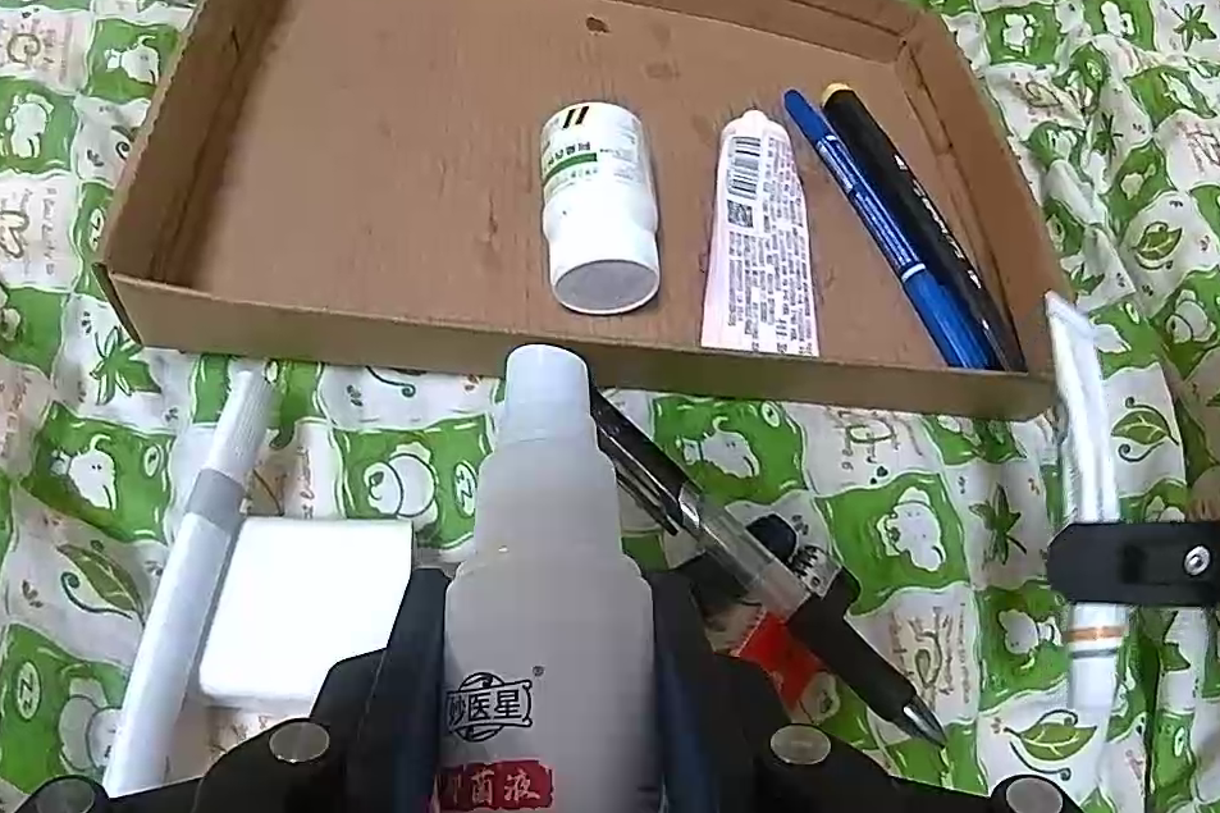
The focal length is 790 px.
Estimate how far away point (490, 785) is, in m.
0.087
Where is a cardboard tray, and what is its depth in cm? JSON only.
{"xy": [429, 172], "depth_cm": 24.7}
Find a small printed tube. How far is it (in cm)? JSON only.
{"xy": [758, 236], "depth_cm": 24.3}
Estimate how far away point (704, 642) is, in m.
0.097
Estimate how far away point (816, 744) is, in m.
0.077
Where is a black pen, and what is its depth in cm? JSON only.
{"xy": [928, 223], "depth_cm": 26.2}
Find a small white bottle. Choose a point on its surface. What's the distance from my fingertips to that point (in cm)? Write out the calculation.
Where the fingertips would meet: at (542, 590), depth ≈ 13.1 cm
Small white bottle: at (602, 223), depth ≈ 20.8 cm
Forward = object depth − fingertip depth = 20.8 − 13.1 = 7.7 cm
Right of the fingertips ≈ 1.6 cm
Down from the fingertips ≈ -7.9 cm
Distance = √(forward² + right² + down²) = √(7.7² + 1.6² + (-7.9)²) = 11.1 cm
